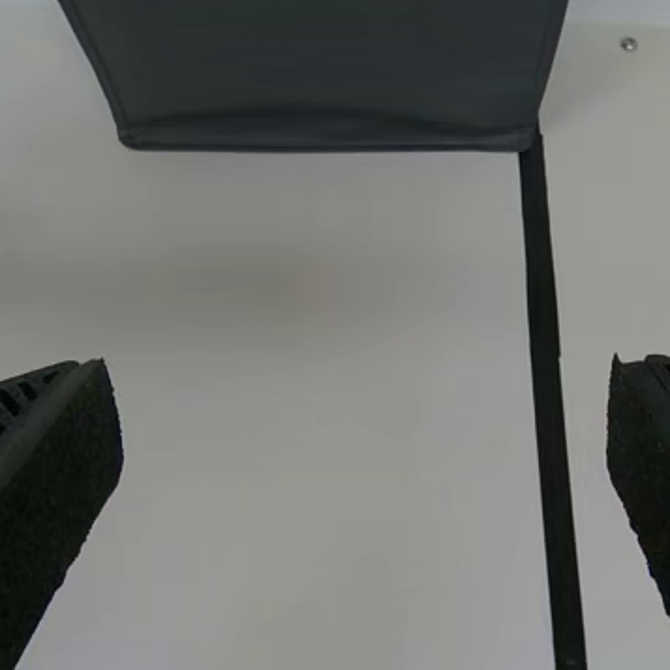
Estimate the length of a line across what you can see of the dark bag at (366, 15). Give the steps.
Physical size: about 28.9 cm
Edges: (68, 15), (562, 15)
Apparent size = 562 - 68 = 494 px
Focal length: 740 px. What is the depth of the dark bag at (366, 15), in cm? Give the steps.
Depth = focal length * physical size / apparent size = 740 * 28.9 / 494 = 43.3 cm
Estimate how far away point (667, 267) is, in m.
0.503
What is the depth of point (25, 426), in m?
0.093
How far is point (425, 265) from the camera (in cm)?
49.5
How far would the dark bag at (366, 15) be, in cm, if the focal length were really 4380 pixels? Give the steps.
Depth = focal length * physical size / apparent size = 4380 * 28.9 / 494 = 256.2 cm
